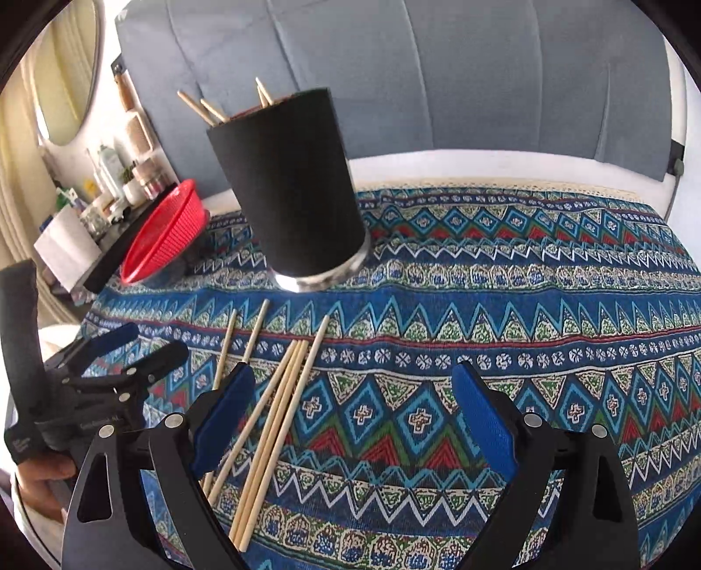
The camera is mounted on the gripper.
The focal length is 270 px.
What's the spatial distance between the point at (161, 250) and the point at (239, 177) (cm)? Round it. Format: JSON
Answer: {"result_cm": 17}
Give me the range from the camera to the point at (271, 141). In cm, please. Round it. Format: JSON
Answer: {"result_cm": 16}
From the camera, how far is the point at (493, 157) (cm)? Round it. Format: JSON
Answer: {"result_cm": 38}
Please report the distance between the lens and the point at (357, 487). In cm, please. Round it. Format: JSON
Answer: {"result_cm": 13}
